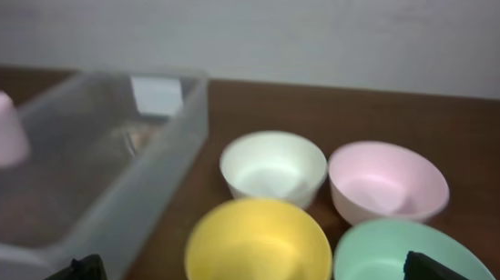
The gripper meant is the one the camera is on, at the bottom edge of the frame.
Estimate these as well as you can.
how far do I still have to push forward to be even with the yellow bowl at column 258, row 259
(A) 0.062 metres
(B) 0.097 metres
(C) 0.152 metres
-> C
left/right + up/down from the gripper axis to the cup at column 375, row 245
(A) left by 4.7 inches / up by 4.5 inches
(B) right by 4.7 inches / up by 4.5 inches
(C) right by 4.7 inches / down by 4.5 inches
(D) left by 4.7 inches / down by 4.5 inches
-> C
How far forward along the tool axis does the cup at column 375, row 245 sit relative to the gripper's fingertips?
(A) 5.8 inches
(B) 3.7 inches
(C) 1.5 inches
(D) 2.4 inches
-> A
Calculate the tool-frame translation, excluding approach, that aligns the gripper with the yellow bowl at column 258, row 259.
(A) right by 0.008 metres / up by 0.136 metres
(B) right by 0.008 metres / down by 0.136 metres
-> B
